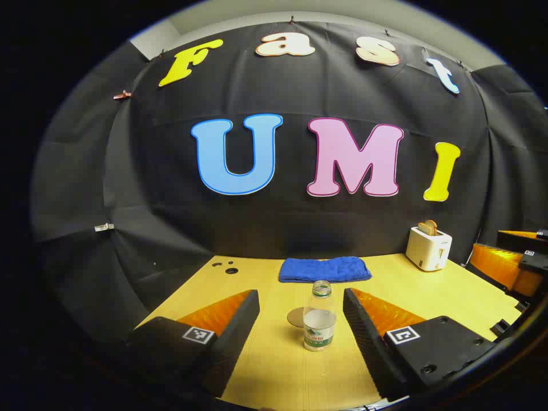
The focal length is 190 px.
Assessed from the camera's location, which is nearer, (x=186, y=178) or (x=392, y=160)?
(x=392, y=160)

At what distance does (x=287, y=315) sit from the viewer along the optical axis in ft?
1.363

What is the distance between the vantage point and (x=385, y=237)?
668 millimetres

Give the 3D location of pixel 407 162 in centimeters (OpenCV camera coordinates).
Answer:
(49.2, -19.3, 54.7)

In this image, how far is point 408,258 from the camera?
2.118ft

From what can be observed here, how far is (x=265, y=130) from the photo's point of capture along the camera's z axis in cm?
55.2

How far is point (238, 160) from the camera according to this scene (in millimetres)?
589

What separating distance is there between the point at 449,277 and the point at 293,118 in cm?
90.3

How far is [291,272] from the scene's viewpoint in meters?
0.612

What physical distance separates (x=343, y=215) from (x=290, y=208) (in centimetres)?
19.8

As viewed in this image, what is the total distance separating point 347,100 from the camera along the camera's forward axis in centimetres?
50.4

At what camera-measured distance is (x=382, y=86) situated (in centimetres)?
46.8

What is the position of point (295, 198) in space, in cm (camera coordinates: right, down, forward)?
(7.2, -2.8, 63.0)

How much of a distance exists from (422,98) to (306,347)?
1034 millimetres

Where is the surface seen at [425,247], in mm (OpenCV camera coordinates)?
(588, 191, 529)

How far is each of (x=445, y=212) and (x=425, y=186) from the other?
0.221m

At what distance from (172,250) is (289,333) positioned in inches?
23.56

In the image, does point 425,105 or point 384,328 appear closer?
point 384,328

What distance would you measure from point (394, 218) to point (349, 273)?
0.315 metres

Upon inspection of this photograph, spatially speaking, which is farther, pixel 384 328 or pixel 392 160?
pixel 392 160

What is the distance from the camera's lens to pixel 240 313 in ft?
0.347
